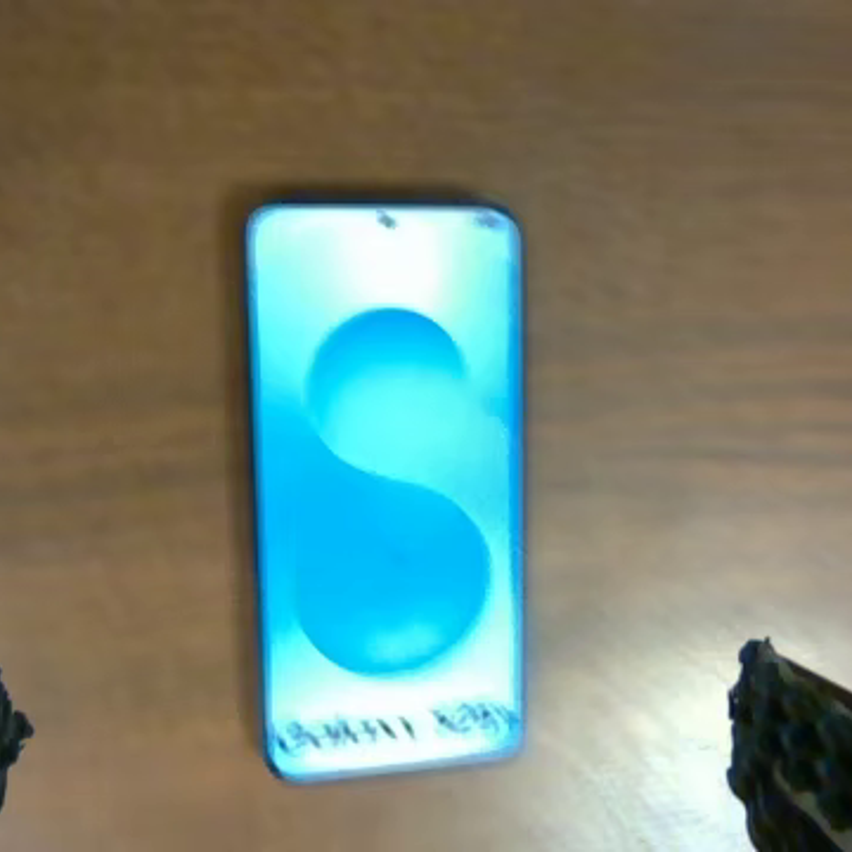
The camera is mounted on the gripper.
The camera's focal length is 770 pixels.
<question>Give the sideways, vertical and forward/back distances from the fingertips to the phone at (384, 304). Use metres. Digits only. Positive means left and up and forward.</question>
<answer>[-0.002, 0.010, 0.132]</answer>
